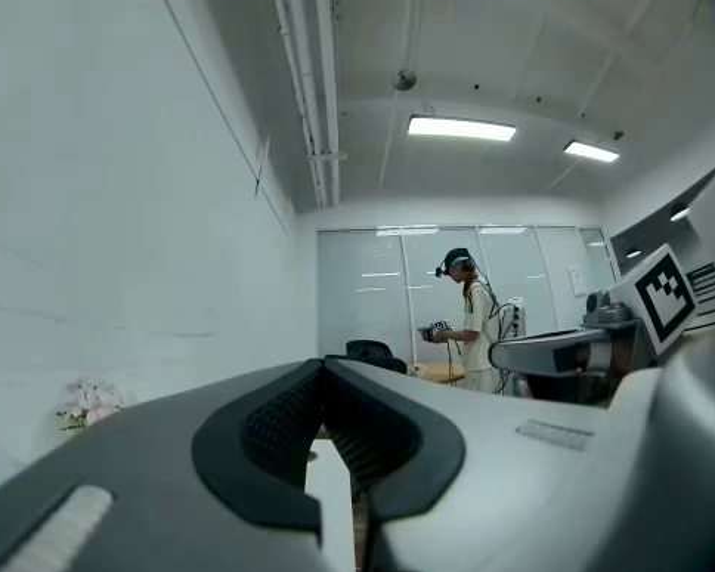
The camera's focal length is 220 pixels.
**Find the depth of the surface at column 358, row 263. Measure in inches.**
104.2 inches, roughly.

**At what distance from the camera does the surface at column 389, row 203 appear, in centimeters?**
Maybe 283.4 centimeters.

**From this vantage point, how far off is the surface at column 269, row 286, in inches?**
About 64.5 inches.

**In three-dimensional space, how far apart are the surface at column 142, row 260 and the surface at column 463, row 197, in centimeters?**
I'd say 350.6 centimeters.

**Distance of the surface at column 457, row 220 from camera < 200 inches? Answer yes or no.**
Yes.

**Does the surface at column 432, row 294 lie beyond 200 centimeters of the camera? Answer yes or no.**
Yes.

